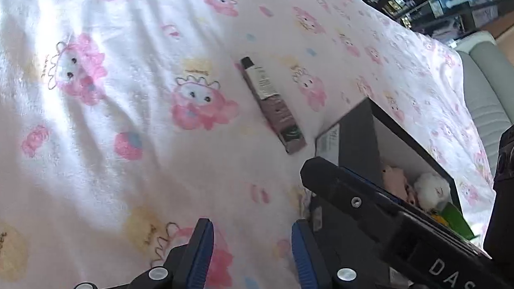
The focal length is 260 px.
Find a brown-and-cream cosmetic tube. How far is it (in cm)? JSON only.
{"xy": [272, 102], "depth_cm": 32.5}
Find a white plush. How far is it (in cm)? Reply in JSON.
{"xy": [432, 187], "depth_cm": 34.8}
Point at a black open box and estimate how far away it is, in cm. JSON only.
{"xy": [351, 135], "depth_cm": 29.8}
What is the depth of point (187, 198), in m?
0.220
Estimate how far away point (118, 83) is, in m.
0.223
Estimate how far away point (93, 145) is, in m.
0.189
